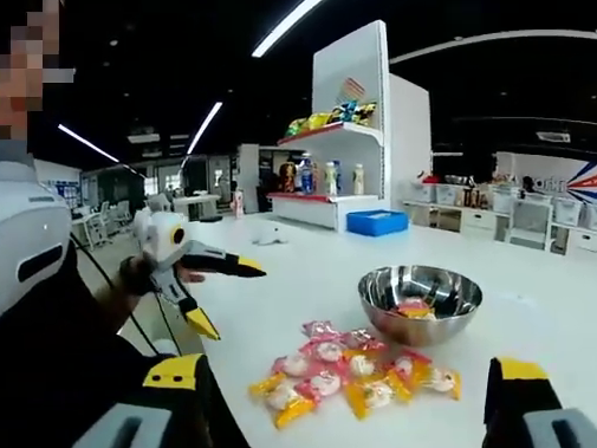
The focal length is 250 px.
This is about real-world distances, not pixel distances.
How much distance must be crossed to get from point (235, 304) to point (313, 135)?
108.6 cm

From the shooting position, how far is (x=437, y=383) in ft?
0.71

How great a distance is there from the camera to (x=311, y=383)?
0.842 feet

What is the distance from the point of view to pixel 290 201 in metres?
1.55

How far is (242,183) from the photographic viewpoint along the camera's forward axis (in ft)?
24.92

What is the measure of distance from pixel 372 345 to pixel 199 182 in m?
7.35

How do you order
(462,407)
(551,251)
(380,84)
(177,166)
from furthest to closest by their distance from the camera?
(177,166)
(551,251)
(380,84)
(462,407)

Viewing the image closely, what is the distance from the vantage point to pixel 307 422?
21.0 centimetres

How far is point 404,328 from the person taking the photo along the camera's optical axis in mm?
271

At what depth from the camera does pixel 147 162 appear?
6075 mm

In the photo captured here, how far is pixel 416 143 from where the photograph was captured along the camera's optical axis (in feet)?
10.18

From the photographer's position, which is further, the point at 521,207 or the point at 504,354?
the point at 521,207

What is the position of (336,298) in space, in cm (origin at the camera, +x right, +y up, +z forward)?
(7.9, -16.0, 51.5)

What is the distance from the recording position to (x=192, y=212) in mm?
6215

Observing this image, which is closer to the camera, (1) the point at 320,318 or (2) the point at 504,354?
(2) the point at 504,354

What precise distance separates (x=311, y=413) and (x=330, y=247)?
0.72 m

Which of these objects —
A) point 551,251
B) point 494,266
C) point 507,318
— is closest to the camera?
point 507,318

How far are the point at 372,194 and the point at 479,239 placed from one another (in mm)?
634

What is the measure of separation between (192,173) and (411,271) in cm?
733.1

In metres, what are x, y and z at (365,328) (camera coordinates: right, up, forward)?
(0.112, -0.180, 0.391)

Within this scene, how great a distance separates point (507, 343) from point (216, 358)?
1.548ft

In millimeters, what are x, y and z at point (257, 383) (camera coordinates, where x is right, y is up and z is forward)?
(-63, -207, 277)

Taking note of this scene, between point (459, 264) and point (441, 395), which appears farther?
point (459, 264)
